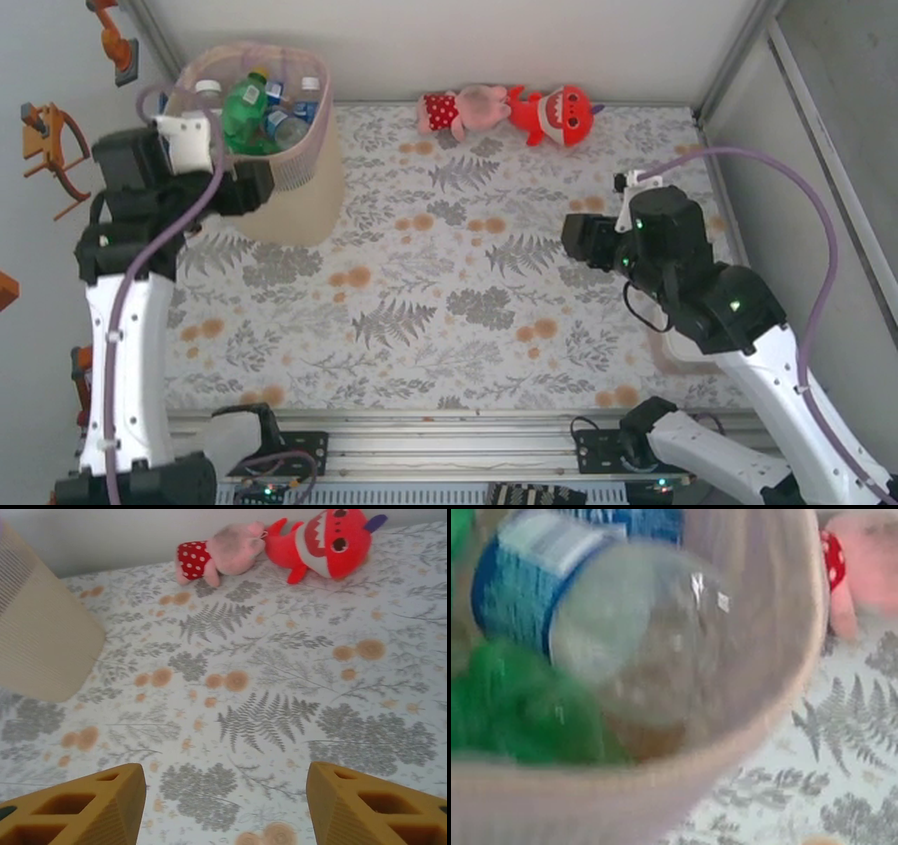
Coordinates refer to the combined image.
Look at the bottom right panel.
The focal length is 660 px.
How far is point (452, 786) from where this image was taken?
0.13 m

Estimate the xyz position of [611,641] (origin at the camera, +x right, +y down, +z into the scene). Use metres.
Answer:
(-0.021, -0.011, 0.211)

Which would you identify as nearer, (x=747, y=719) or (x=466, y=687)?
(x=747, y=719)

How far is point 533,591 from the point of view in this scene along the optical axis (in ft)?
0.72

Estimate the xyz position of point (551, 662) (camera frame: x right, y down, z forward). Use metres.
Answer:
(-0.041, -0.005, 0.215)

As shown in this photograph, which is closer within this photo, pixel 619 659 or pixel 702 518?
pixel 619 659

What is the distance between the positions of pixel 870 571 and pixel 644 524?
374 mm

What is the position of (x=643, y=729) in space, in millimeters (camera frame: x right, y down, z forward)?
(-11, 17, 217)

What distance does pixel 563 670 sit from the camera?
21.0 centimetres

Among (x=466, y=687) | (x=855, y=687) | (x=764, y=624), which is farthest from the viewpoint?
(x=855, y=687)

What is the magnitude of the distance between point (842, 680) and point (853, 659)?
1.25 inches

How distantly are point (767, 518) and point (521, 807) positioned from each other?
0.476 ft

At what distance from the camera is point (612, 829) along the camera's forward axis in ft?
0.54

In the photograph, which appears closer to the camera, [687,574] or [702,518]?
[687,574]

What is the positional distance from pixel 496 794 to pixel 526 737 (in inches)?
2.19

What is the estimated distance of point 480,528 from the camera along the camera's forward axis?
24.0 cm

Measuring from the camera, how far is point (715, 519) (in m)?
0.28

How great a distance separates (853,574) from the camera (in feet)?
2.00

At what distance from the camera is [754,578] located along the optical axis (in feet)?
0.79

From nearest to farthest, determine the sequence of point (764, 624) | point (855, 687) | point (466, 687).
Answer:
point (466, 687) → point (764, 624) → point (855, 687)

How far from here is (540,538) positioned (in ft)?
0.74

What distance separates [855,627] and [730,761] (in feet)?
1.58

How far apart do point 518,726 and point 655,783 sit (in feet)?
0.20
